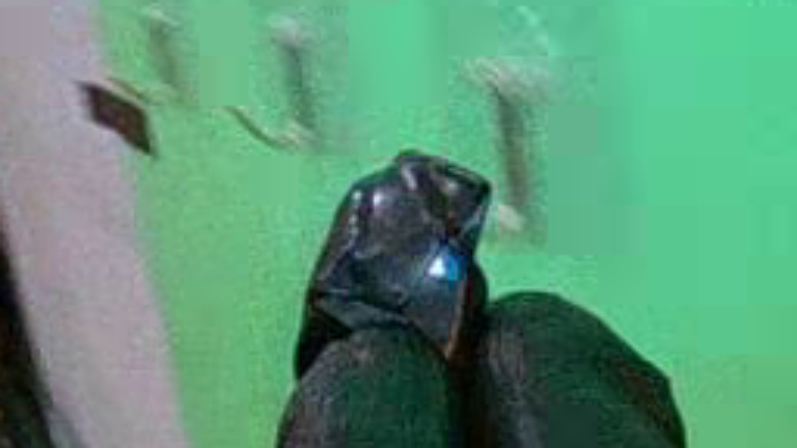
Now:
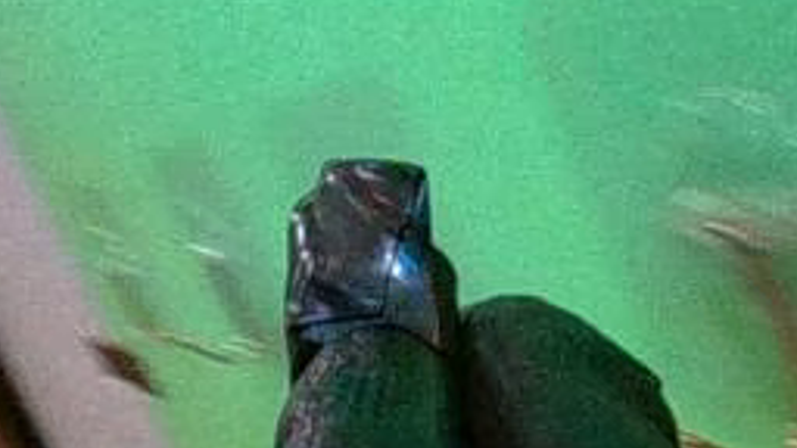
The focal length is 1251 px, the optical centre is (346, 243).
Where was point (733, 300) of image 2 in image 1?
out of view
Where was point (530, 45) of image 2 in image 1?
out of view
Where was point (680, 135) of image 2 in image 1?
out of view
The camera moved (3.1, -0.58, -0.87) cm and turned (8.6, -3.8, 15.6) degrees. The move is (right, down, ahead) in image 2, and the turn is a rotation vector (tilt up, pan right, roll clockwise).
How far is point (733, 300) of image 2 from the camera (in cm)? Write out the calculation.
Match in image 1: out of view, so can't triangulate
Depth ≈ 13.2 cm
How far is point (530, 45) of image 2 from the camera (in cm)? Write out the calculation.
Match in image 1: out of view, so can't triangulate
Depth ≈ 14.3 cm
